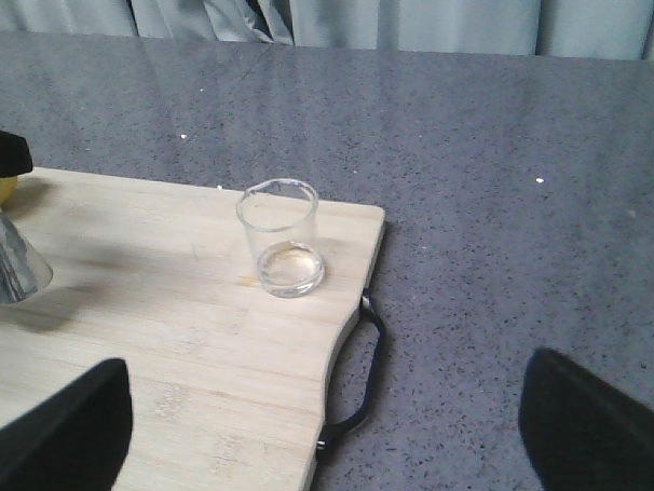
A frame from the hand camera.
Is the gripper pointing at the black handle located at (331, 434) tightly enough, meaning within 2 in? Answer yes or no.

no

How far would the fingers have to move in a straight line to touch the jigger?

The gap is 10.3 in.

Could you estimate how far the black handle located at (331, 434) is from the camera?

10.6 in, roughly.

